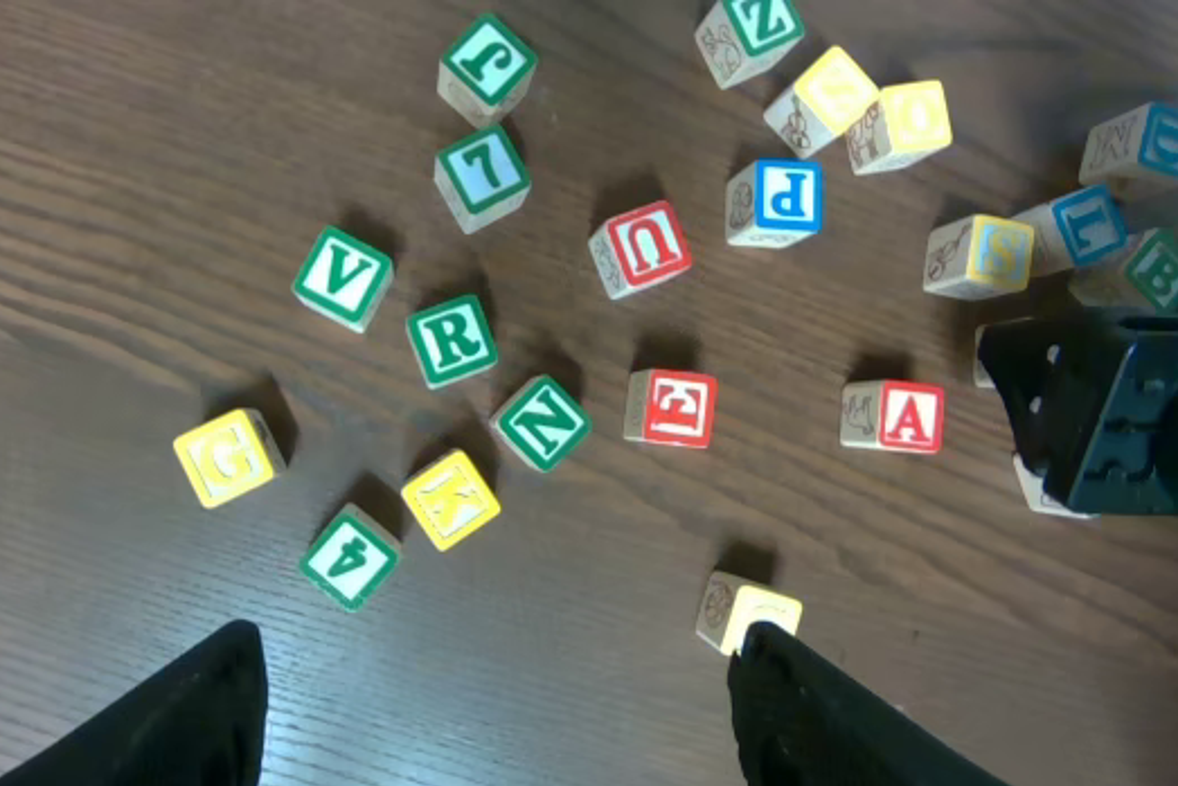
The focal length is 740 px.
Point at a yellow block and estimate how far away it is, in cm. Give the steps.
Location: (836, 88)
Endpoints: (814, 65), (859, 115)
Size in pixels = √((859 − 814)² + (115 − 65)²) = 67 px
True size ≈ 2.9 cm
Distance from the camera = focal length × true size ÷ size in pixels = 740 × 2.9 ÷ 67 = 32.0 cm
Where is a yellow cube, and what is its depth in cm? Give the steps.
Location: (230, 460)
Endpoints: (188, 477), (271, 435)
Size in pixels = √((271 − 188)² + (477 − 435)²) = 93 px
True size ≈ 3.5 cm
Distance from the camera = focal length × true size ÷ size in pixels = 740 × 3.5 ÷ 93 = 27.8 cm
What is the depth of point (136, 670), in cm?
30.6
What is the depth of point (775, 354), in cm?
34.1
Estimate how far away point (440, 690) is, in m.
0.320
